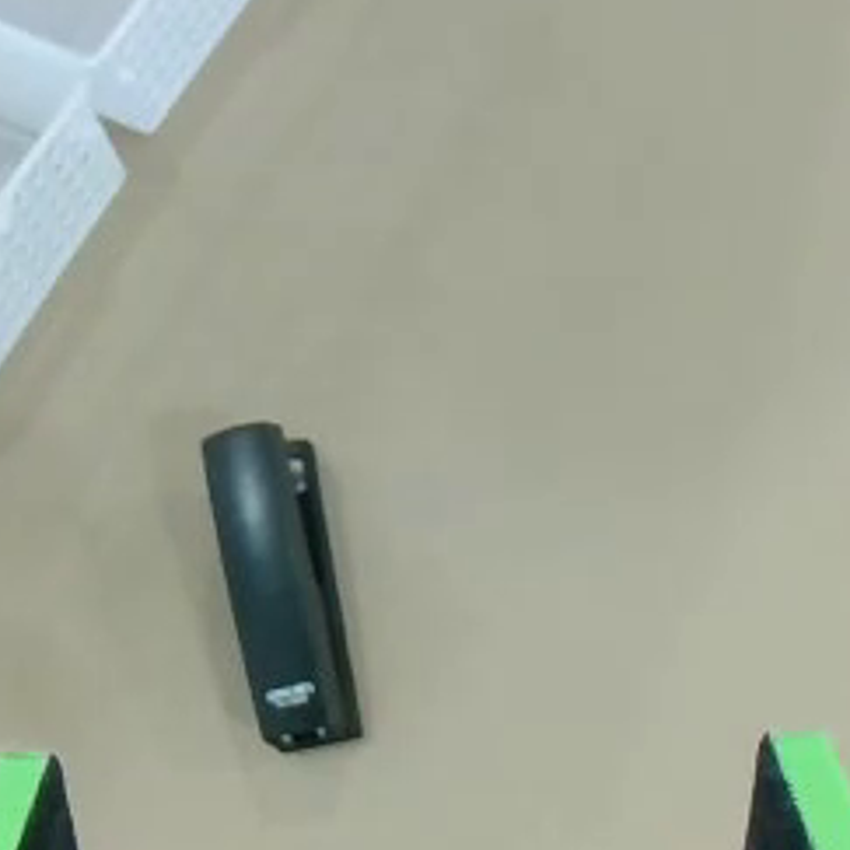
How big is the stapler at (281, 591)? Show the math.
True size ≈ 11.5 cm
Edges: (253, 426), (309, 746)
Apparent size = √((309 - 253)² + (746 - 426)²) = 325 px
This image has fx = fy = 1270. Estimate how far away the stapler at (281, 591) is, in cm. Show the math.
Depth = focal length · true size / apparent size = 1270 · 11.5 / 325 = 44.9 cm
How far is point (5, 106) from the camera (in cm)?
57.6
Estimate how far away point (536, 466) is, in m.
0.480
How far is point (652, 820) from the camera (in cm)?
42.6
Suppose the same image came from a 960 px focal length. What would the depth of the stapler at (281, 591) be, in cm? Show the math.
Depth = focal length · true size / apparent size = 960 · 11.5 / 325 = 34.0 cm
